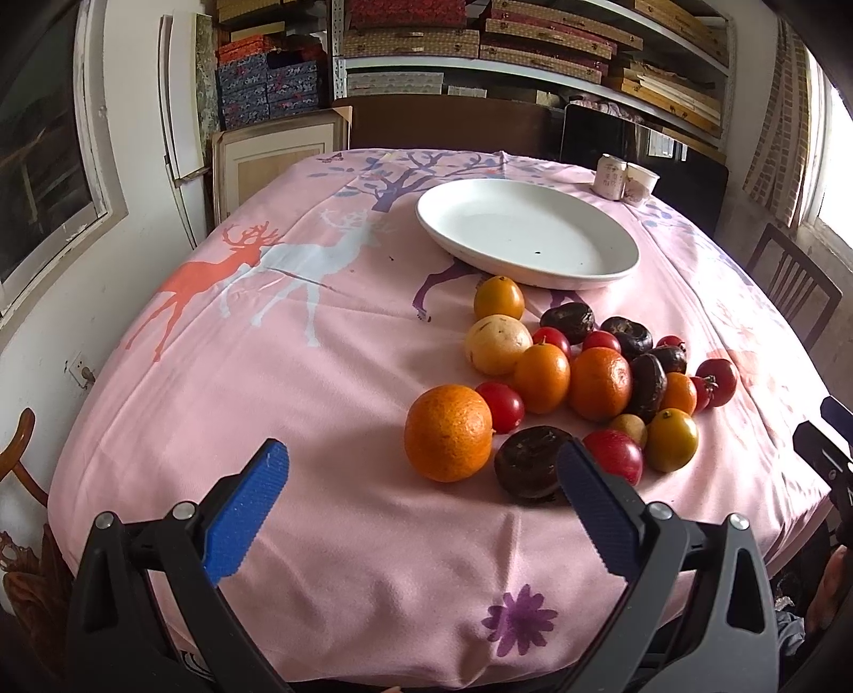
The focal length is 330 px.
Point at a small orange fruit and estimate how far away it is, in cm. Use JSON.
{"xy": [448, 422], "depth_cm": 13.6}
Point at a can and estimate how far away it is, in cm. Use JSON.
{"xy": [608, 184], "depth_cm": 51.9}
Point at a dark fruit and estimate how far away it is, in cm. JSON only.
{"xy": [573, 319], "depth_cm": 21.8}
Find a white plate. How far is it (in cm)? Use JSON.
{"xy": [531, 234], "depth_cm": 35.2}
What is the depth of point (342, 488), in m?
0.149
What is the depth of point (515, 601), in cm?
10.3
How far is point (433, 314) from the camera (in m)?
0.254
